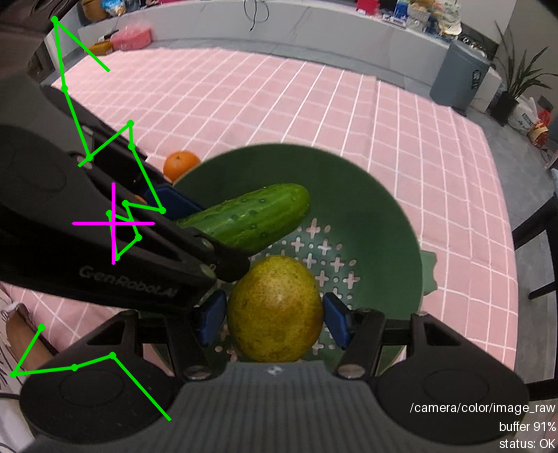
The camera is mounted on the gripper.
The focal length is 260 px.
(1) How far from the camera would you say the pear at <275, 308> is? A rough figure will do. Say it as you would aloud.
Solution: one hundred twenty-three millimetres
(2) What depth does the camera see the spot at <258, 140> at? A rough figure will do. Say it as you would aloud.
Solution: three hundred sixteen millimetres
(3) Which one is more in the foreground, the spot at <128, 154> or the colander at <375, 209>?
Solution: the spot at <128, 154>
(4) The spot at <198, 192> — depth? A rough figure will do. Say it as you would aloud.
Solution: two hundred one millimetres
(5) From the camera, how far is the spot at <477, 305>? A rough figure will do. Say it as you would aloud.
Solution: two hundred twenty millimetres
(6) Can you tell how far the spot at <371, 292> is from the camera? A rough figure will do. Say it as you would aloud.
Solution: one hundred ninety-nine millimetres
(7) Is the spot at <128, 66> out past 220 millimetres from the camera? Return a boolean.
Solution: true
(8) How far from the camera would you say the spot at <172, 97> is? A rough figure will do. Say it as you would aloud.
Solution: three hundred sixty-nine millimetres
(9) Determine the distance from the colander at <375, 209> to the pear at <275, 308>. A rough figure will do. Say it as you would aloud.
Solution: one hundred twenty millimetres
